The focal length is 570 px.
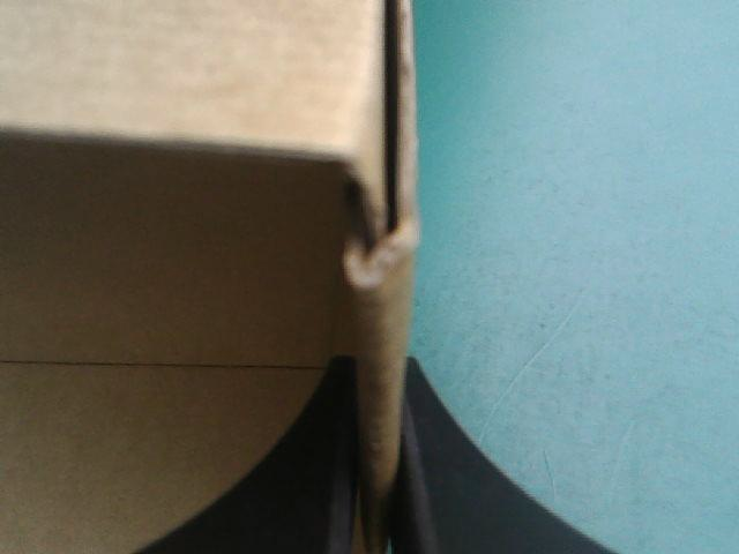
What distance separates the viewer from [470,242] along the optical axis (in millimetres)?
255

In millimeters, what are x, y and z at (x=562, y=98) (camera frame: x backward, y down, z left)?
(-285, -75, -97)

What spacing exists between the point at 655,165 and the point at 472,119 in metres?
0.09

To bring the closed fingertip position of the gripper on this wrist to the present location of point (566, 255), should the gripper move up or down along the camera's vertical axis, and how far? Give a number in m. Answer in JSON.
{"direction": "up", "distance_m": 0.030}

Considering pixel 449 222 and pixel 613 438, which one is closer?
pixel 613 438

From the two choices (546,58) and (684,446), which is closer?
(684,446)

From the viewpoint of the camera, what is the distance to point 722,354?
0.727 feet

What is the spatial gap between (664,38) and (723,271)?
131 millimetres

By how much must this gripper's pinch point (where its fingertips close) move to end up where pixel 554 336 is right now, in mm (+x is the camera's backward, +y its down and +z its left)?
(-109, 3, -74)

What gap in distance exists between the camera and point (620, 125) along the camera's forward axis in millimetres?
274

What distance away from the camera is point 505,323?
23.6 centimetres

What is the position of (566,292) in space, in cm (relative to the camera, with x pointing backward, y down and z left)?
(-23.9, 1.8, -8.3)

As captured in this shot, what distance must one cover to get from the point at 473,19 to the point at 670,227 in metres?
0.15

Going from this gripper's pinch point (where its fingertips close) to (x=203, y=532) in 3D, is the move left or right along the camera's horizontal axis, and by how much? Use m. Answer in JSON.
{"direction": "left", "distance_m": 0.019}

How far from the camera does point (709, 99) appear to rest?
10.81 inches

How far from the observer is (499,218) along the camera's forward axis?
0.849 feet

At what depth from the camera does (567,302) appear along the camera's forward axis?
0.24 m

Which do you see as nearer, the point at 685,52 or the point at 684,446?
the point at 684,446

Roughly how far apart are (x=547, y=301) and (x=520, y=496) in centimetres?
17.5

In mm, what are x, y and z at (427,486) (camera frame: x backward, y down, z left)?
(-74, 31, -8)

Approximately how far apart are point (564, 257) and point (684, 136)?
8.6cm

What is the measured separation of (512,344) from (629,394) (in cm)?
4.6

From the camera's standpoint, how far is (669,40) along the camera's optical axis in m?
0.29

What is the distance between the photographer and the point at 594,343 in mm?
229

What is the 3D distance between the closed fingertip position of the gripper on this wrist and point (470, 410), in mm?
111
